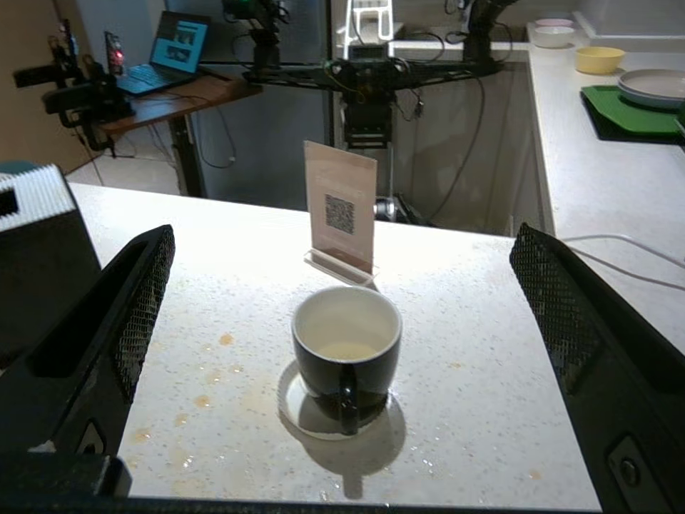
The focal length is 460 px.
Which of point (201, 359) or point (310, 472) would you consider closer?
point (310, 472)

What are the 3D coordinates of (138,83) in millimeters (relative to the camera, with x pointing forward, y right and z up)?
(1453, -677, 575)

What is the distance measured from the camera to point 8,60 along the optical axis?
221.9 cm

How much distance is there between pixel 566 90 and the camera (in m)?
1.121

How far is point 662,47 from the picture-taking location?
1.314 m

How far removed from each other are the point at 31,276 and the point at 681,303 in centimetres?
69.2

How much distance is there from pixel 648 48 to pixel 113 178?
8.605ft

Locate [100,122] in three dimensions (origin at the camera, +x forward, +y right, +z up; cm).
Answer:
(124.0, -69.1, 38.3)

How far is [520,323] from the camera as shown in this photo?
19.94 inches

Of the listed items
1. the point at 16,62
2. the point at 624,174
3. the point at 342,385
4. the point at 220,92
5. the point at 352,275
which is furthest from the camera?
the point at 16,62

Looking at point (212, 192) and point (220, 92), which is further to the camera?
point (212, 192)

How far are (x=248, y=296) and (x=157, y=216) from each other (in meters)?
0.260

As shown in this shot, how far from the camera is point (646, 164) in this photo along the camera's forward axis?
31.46 inches

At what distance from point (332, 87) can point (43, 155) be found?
202.0 centimetres

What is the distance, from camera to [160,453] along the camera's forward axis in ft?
1.266

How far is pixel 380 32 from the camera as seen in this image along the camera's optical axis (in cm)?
132.6

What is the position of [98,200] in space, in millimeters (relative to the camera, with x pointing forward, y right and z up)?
(753, -424, 97)

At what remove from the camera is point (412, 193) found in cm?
175.5

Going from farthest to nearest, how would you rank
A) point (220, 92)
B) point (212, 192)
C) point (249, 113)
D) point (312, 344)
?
point (212, 192), point (249, 113), point (220, 92), point (312, 344)

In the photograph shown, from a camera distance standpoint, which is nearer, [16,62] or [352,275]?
[352,275]

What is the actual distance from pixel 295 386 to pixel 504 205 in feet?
4.736

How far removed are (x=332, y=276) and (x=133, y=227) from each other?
1.104 ft

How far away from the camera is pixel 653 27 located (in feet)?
4.357
